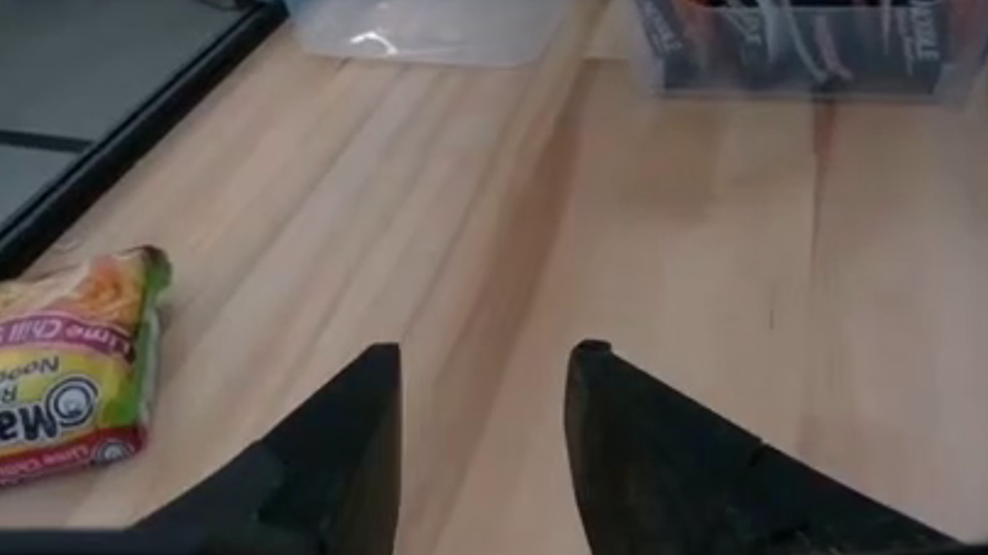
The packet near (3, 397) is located 26.2 cm from the end effector's fingertips.
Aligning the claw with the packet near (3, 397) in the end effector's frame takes 17.3 cm left and 10.2 cm down.
